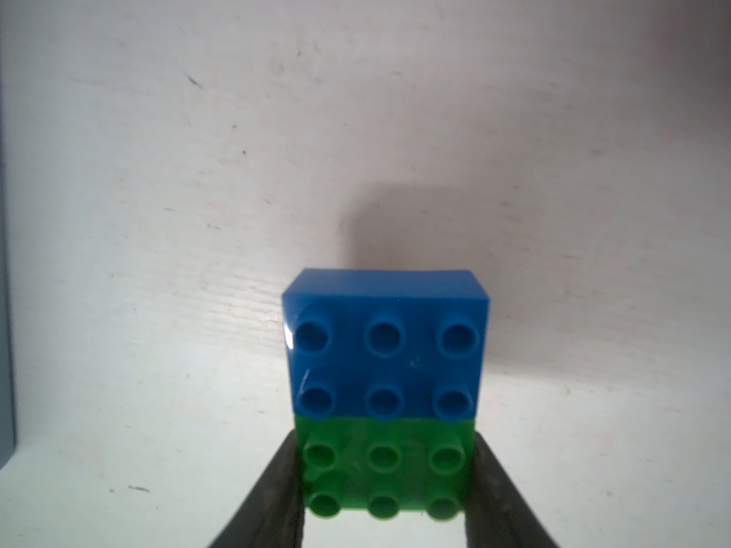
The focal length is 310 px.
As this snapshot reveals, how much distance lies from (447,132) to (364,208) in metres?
0.03

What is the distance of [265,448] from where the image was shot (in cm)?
13.1

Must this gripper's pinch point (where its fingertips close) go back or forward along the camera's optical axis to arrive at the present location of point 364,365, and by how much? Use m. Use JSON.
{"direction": "back", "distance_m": 0.025}

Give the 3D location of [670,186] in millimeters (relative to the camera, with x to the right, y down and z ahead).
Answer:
(94, -25, 89)

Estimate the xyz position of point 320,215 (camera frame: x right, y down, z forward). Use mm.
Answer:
(-14, -17, 99)

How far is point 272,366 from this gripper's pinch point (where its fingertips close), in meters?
0.05

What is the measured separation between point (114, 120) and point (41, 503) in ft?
0.55

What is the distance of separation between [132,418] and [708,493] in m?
0.25

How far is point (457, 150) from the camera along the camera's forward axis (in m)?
0.09

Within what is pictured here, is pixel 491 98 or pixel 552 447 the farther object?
pixel 552 447

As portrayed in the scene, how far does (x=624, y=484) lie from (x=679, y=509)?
0.03m

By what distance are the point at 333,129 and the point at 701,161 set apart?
11.0 cm

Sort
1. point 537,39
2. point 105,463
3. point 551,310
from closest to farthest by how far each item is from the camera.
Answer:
point 537,39, point 551,310, point 105,463

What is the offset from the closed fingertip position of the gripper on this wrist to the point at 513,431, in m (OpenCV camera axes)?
(0.054, 0.010, 0.027)

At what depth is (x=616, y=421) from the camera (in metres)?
0.12

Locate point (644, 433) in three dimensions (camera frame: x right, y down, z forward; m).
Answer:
(0.113, 0.060, 0.118)

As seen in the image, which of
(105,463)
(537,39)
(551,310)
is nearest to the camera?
(537,39)

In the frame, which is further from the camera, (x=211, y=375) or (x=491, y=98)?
(x=211, y=375)

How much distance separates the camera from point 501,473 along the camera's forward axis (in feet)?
0.22

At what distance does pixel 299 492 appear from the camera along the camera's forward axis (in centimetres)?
7.3

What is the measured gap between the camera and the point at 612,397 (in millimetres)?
114

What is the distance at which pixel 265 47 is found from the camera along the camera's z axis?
0.278 ft

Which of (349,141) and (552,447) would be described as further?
(552,447)

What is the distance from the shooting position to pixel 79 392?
12.7 centimetres

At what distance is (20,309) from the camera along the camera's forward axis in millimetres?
116

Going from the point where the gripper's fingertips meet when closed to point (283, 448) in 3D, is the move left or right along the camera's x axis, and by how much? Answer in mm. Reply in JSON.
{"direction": "left", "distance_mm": 26}

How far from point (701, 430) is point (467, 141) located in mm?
144
